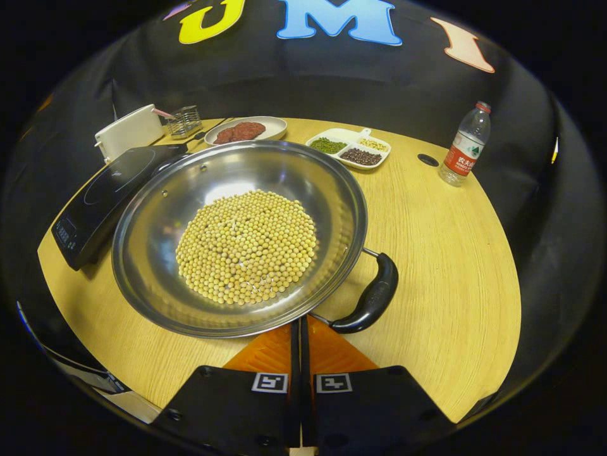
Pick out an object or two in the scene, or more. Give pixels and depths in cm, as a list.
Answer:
- pot (239, 237): 22.7 cm

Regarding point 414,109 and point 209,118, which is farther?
point 209,118

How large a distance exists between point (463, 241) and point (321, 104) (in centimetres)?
55.8

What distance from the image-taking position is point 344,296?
19.9 cm

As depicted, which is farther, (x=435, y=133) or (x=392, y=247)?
(x=435, y=133)

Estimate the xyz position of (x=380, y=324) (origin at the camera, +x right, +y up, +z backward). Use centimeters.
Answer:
(7.9, -11.2, -17.6)

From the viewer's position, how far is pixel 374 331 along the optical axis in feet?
0.56

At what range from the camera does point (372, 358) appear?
15.2cm

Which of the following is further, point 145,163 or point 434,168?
point 434,168

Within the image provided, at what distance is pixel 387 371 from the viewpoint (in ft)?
0.20

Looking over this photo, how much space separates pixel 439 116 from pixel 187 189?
0.66 metres

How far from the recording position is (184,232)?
230 millimetres

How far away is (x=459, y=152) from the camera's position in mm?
280

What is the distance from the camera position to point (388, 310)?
0.612 feet

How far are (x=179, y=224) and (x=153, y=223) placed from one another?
3.7cm

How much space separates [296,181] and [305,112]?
454 millimetres

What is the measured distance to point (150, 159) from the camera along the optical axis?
12.02 inches

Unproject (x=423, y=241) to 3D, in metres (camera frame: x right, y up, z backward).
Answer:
(0.166, -0.020, -0.246)
